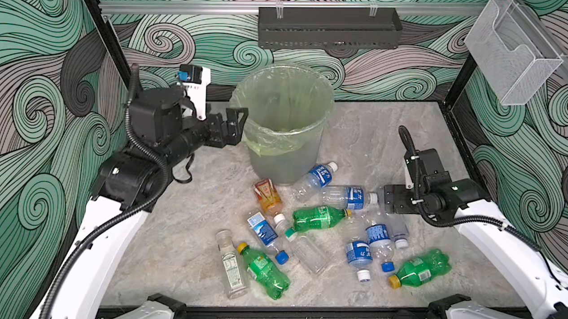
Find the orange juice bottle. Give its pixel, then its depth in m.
(264, 189), 0.934 m
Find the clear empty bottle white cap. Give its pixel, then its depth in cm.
(308, 256), 86.5 cm
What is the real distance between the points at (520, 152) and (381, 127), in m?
0.406
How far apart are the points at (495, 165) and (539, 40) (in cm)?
39.8
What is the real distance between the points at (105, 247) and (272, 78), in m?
0.643
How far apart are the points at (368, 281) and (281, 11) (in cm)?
76.4
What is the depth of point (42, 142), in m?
0.775
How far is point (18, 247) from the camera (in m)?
0.705
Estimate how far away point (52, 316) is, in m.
0.371
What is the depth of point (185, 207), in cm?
96.2
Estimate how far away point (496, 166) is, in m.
1.019
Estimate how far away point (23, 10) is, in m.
0.715
